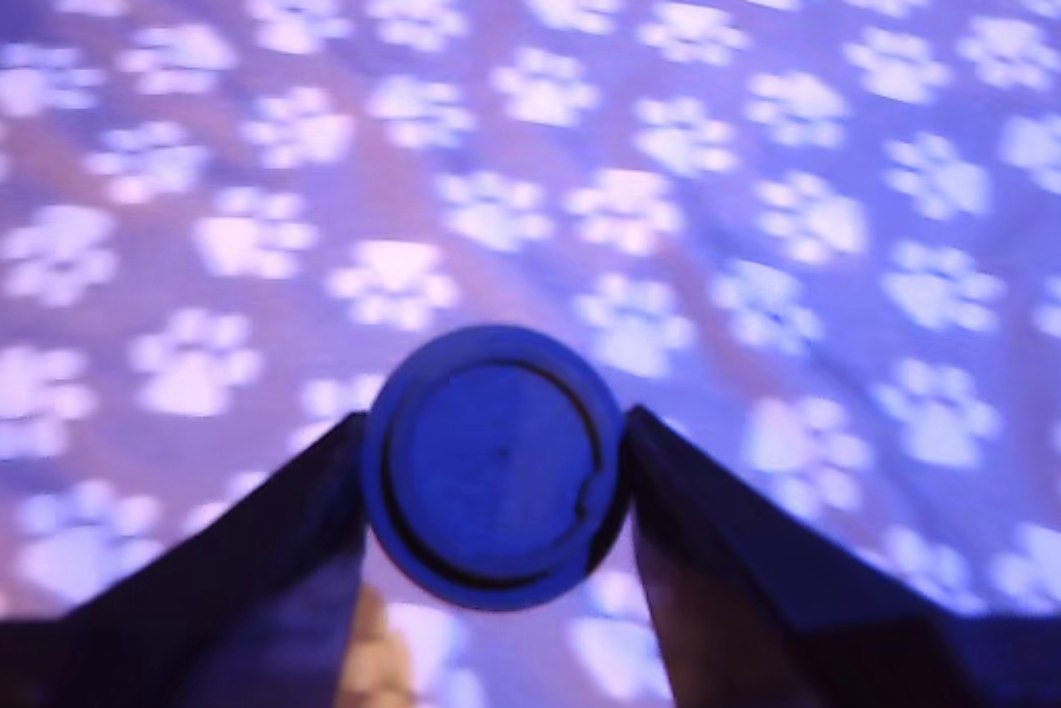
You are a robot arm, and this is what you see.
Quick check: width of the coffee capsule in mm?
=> 33
